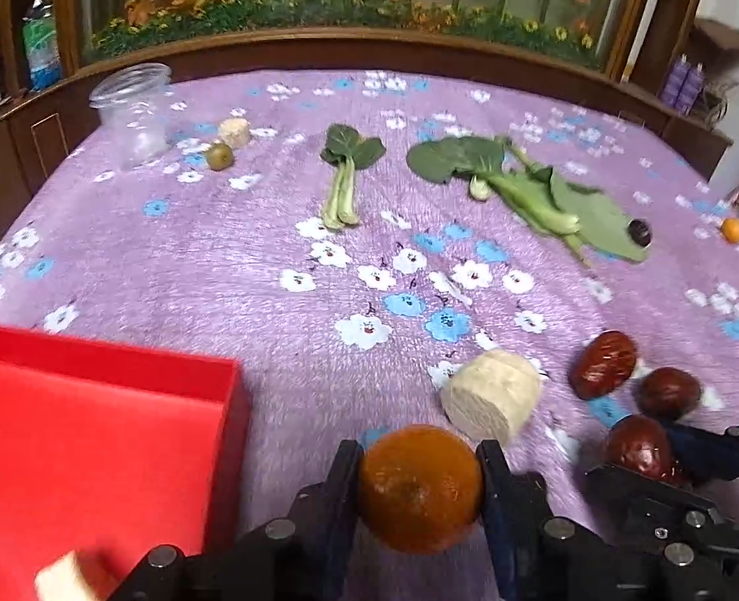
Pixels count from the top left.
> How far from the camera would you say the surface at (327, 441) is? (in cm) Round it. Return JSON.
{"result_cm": 16}
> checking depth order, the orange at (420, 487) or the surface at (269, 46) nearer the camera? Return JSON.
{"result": "orange at (420, 487)"}
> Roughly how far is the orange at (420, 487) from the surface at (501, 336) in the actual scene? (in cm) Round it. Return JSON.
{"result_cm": 13}
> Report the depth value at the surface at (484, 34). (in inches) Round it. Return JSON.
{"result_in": 41}
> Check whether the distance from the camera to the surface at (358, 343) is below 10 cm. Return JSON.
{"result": false}
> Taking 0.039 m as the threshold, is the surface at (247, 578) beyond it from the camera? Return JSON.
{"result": true}
